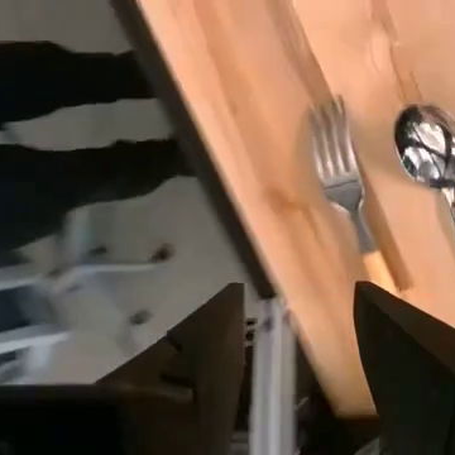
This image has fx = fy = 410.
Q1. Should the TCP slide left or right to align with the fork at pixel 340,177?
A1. right

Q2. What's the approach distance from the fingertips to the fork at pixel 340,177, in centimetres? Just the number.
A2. 12.5

